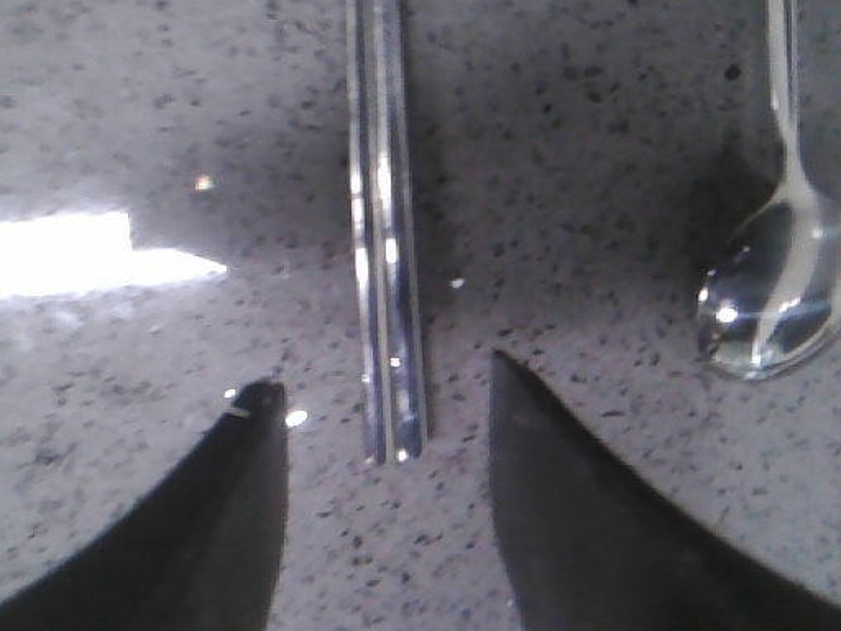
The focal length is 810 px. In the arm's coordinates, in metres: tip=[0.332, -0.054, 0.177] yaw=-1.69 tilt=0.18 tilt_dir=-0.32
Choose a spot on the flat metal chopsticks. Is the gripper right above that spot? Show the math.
Flat metal chopsticks: at (386, 188)
Where the gripper would land: (384, 314)
Offset right in the picture ≈ 0.001 m
Offset up in the picture ≈ 0.028 m
Picture right, in the arm's axes = (cos(yaw), sin(yaw)) = (cos(-1.69), sin(-1.69)) = (-0.119, -0.993)
Picture up, in the arm's axes = (-sin(yaw), cos(yaw)) = (0.993, -0.119)
Move = offset right * picture right + offset up * picture up = 0.001 * (-0.119, -0.993) + 0.028 * (0.993, -0.119) = (0.028, -0.004) m
Goal = tip + move = (0.332, -0.054) + (0.028, -0.004) = (0.360, -0.058) m
Length of the move = sqrt(0.028^2 + (-0.004)^2) = 0.028 m
Lined up (within 0.02 m)? 0.028 >= 0.02, so no
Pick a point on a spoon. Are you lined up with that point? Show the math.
Spoon: at (781, 273)
Where the gripper would land: (384, 314)
Offset right in the picture ≈ 0.084 m
Offset up in the picture ≈ 0.008 m
Picture right, in the arm's axes = (cos(yaw), sin(yaw)) = (cos(-1.69), sin(-1.69)) = (-0.119, -0.993)
Picture up, in the arm's axes = (-sin(yaw), cos(yaw)) = (0.993, -0.119)
Move = offset right * picture right + offset up * picture up = 0.084 * (-0.119, -0.993) + 0.008 * (0.993, -0.119) = (-0.002, -0.084) m
Goal = tip + move = (0.332, -0.054) + (-0.002, -0.084) = (0.330, -0.138) m
Length of the move = sqrt((-0.002)^2 + (-0.084)^2) = 0.084 m
Lined up (within 0.02 m)? 0.084 >= 0.02, so no
